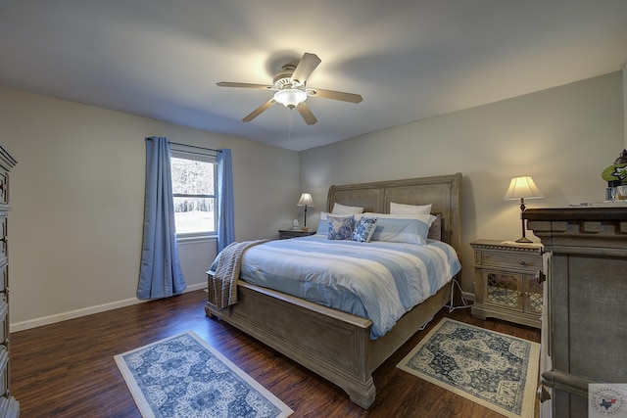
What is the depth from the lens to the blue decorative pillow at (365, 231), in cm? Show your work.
Edges: (364, 217), (364, 242)
True size parallel to the image plane ≈ 30.0 cm
Size in pixels = 242 - 217 = 25 px
Focal length ≈ 260 px
Depth = focal length * true size / size in pixels = 260 * 30.0 / 25 = 312.0 cm
